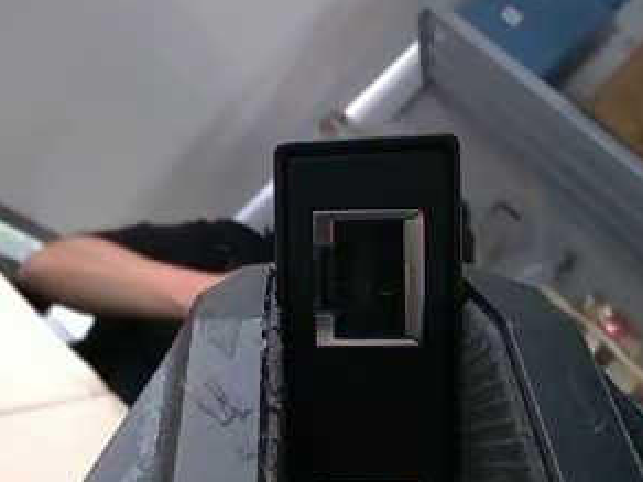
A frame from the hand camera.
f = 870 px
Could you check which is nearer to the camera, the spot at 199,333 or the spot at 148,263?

spot at 199,333

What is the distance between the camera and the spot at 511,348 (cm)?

7.7

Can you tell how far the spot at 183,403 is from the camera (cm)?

7.2

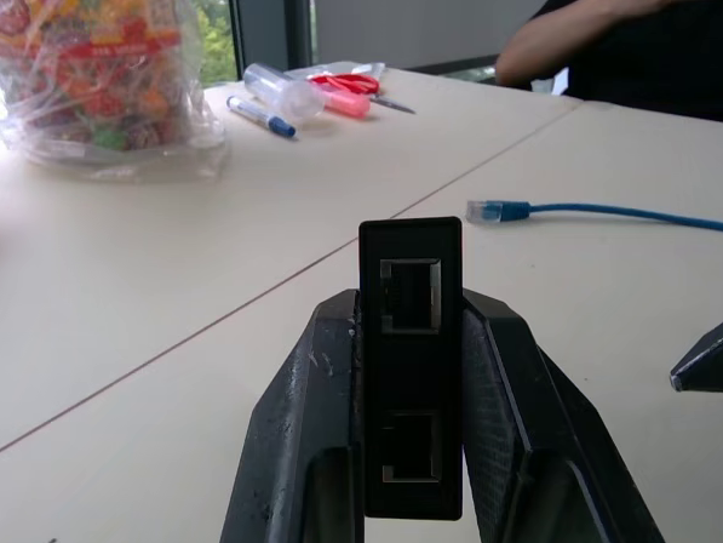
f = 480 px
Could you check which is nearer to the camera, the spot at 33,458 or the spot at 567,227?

spot at 33,458

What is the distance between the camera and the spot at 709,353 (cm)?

14.0

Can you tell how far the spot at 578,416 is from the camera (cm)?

6.3

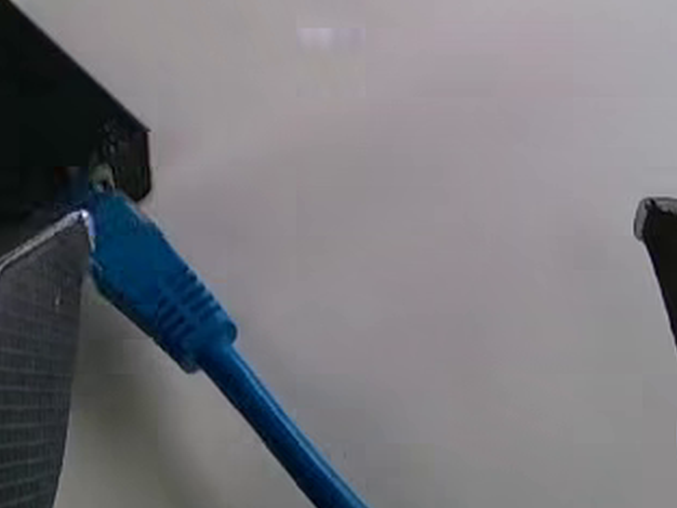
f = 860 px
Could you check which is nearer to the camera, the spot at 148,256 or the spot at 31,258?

spot at 31,258

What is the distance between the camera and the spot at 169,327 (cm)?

13.1

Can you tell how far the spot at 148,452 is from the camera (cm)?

13.6

